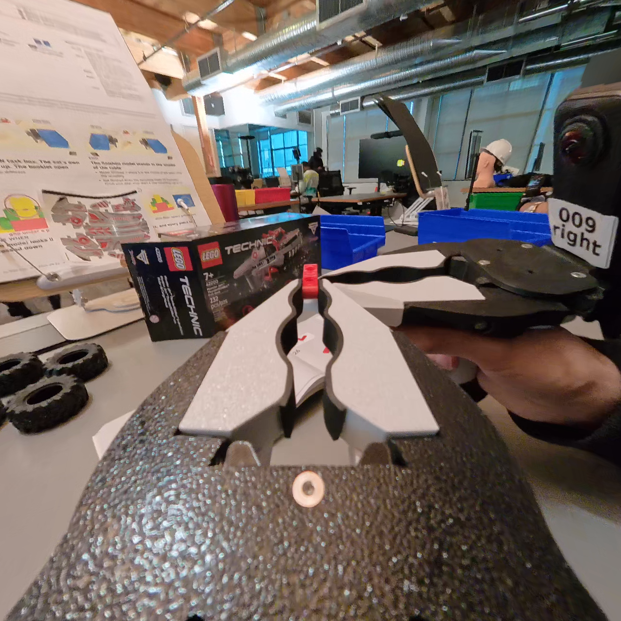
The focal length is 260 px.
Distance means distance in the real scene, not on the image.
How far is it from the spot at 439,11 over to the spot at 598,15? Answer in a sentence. Going straight from the spot at 439,11 to the spot at 598,15 covers 2.10 m.
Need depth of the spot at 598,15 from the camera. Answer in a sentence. The spot at 598,15 lies at roughly 3.59 m from the camera.
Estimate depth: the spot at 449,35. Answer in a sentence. The z-distance from the camera to the spot at 449,35 is 4.11 m.
